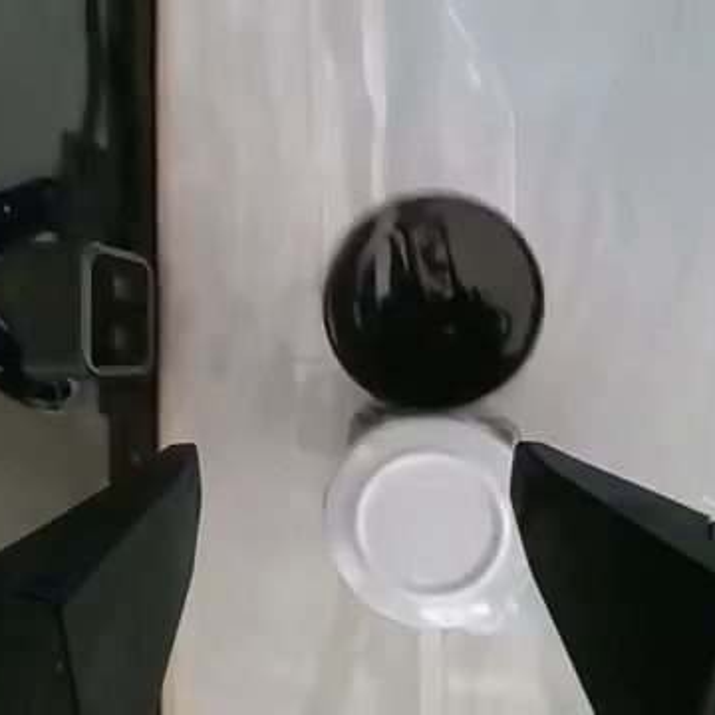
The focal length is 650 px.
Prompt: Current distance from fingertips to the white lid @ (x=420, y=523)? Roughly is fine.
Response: 0.03m in a straight line.

